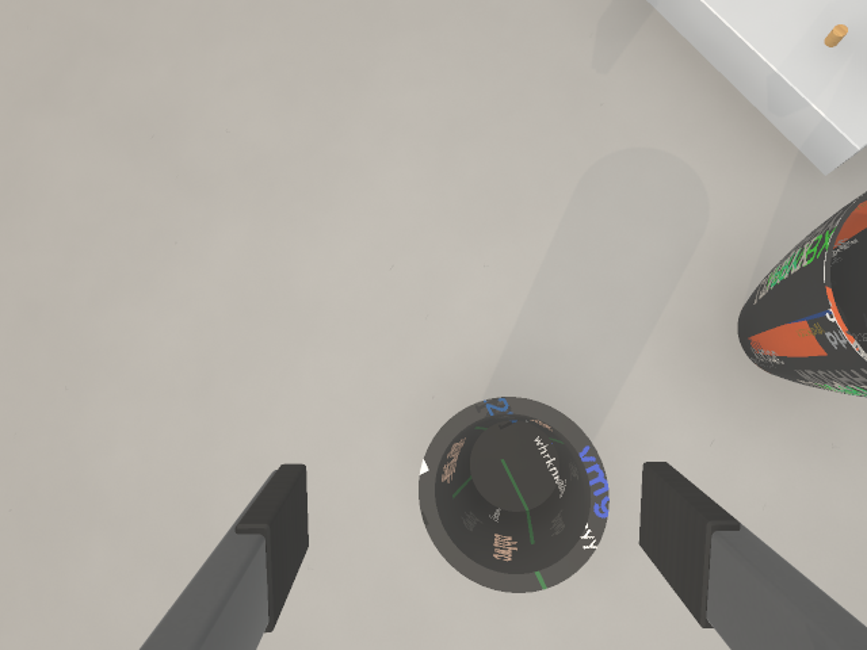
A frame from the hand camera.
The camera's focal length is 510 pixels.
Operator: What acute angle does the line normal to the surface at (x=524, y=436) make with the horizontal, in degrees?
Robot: ~90 deg.
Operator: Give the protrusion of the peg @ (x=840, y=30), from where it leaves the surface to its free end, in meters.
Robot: ~0.006 m.
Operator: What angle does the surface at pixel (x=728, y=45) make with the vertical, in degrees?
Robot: ~0 deg.
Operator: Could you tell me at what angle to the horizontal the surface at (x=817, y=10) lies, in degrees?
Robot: ~0 deg.
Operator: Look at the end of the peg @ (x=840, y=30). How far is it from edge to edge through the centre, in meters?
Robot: ~0.005 m.
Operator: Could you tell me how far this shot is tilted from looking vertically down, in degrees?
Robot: ~13 deg.
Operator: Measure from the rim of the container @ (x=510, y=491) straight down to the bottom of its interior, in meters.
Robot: ~0.072 m.
